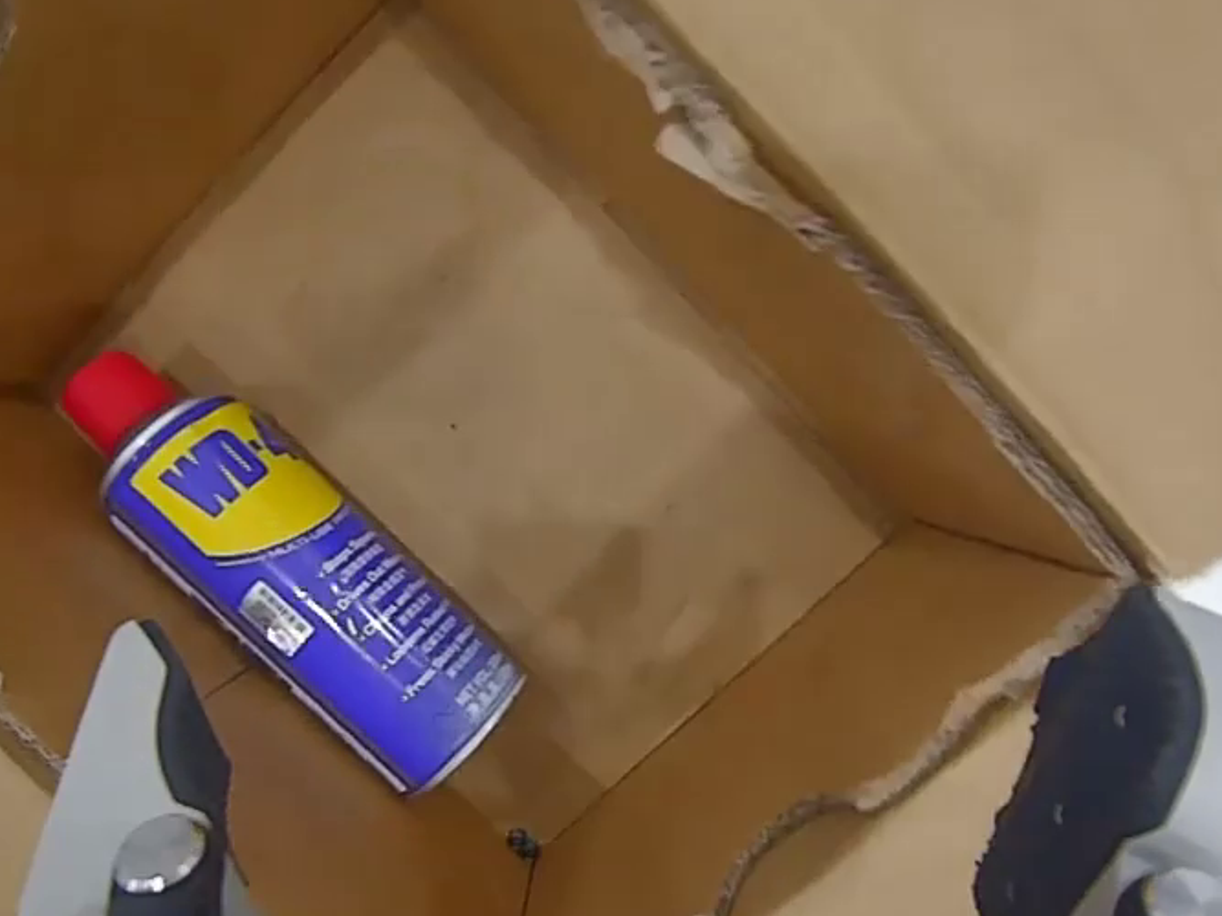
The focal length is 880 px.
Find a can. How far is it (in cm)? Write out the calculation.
Pixel: (207, 491)
Edge pixels: (81, 370), (480, 742)
Size in the image = sqrt((480 - 81)**2 + (742 - 370)**2) = 546 px
True size ~ 19.5 cm
Depth = focal length * true size / size in the image = 880 * 19.5 / 546 = 31.4 cm
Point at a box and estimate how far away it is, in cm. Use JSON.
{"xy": [834, 169], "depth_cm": 18.6}
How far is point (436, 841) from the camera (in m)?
0.337
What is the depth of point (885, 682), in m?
0.265
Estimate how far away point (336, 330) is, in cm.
35.0
